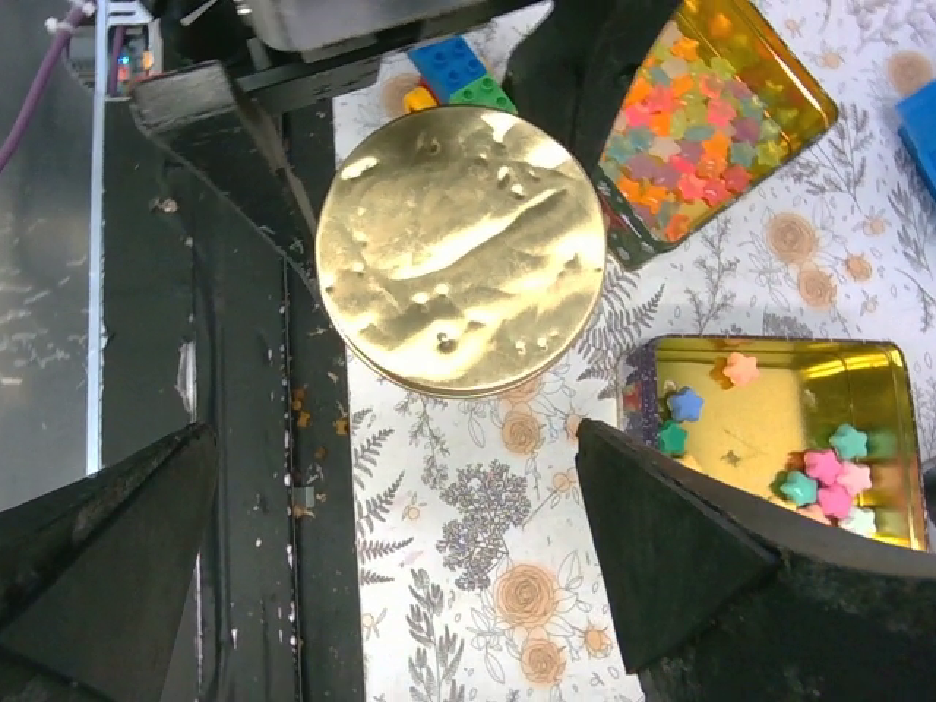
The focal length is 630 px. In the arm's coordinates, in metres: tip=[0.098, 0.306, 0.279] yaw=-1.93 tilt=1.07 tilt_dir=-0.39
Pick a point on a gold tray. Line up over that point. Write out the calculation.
Gold tray: pixel (832, 383)
Spot straight below the gripper: (371, 464)
Gap right in the image ≈ 0.326 m
Gap up in the image ≈ 0.055 m
Image right, in the arm's axes = (cos(yaw), sin(yaw)) = (cos(-1.93), sin(-1.93)) = (-0.352, -0.936)
Image up, in the arm's axes = (-sin(yaw), cos(yaw)) = (0.936, -0.352)
Move = gap right * image right + gap up * image up = 0.326 * (-0.352, -0.936) + 0.055 * (0.936, -0.352) = (-0.063, -0.324) m
Target = tip + move = (0.098, 0.306) + (-0.063, -0.324) = (0.035, -0.018) m
Distance to move = sqrt((-0.063)^2 + (-0.324)^2) = 0.330 m
Already lined up (within 0.02 m)? 0.330 >= 0.02, so no
